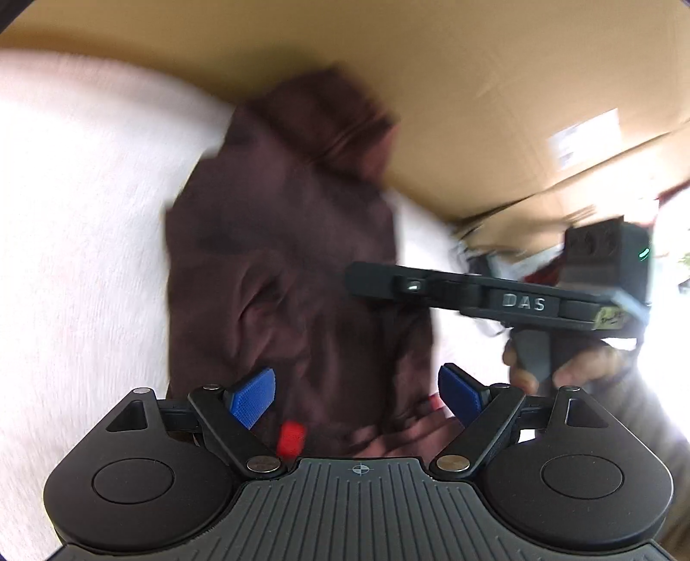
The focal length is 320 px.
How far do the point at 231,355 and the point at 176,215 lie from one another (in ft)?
0.28

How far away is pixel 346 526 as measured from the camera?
43mm

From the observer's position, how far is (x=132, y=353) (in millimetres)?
129

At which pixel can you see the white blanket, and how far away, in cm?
(86, 237), 12.5 cm

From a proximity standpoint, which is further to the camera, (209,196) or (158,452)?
(209,196)

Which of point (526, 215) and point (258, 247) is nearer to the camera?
point (258, 247)

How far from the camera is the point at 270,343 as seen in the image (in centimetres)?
15.9

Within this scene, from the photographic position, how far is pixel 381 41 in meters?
0.18

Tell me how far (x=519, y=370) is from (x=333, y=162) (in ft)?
0.73

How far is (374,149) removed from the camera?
0.858 ft

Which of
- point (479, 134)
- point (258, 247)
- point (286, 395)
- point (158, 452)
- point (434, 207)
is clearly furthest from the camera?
point (434, 207)

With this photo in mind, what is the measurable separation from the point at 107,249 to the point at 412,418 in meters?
0.22

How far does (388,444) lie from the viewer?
17.9 cm

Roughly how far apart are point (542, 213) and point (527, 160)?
0.19 meters

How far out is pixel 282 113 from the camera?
21.0cm

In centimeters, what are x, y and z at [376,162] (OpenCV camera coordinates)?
(1.6, -11.8, 27.9)

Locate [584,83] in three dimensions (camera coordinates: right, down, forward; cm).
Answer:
(21.8, -19.9, 20.0)

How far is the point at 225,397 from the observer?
0.09 m
